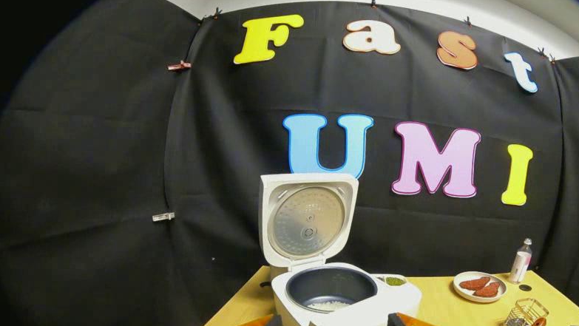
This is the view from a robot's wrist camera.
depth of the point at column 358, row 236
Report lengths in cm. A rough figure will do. 81cm.
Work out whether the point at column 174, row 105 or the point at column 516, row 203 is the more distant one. The point at column 174, row 105.
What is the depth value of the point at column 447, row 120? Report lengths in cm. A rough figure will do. 74cm.
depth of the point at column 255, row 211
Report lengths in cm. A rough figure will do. 90cm.
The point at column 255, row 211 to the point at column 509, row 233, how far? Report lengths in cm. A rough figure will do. 109cm.
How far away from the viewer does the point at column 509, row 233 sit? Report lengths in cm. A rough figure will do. 62cm.
